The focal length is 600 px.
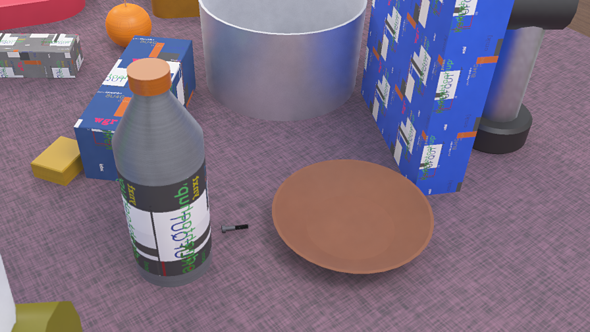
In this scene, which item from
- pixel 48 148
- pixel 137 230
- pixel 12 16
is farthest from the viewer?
pixel 12 16

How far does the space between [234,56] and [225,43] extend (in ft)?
0.06

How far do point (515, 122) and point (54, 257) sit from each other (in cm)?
49.6

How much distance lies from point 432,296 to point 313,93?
28.1 centimetres

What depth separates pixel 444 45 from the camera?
0.52 meters

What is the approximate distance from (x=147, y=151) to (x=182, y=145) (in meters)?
0.03

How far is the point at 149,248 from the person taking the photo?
19.49 inches

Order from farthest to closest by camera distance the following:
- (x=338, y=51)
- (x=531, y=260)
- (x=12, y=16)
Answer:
(x=12, y=16) > (x=338, y=51) > (x=531, y=260)

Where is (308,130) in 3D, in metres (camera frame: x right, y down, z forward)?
(0.016, -0.041, 0.706)

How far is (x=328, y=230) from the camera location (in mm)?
579

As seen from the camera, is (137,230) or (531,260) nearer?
(137,230)

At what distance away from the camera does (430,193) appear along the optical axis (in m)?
0.63

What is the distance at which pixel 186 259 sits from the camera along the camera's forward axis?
508 millimetres

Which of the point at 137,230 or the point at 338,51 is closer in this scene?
the point at 137,230

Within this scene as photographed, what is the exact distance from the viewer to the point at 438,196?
627mm

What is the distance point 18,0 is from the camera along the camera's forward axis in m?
0.93

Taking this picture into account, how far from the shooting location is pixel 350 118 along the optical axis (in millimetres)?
728

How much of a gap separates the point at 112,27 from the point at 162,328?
0.46 metres

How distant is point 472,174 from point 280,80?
0.770ft

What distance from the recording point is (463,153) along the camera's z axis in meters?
0.60

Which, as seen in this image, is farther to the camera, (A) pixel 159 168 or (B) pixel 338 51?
(B) pixel 338 51

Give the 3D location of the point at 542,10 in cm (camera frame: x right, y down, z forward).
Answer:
(23.6, -14.9, 57.8)

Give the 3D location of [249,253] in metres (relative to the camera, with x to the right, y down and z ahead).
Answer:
(-0.042, 0.081, 0.558)
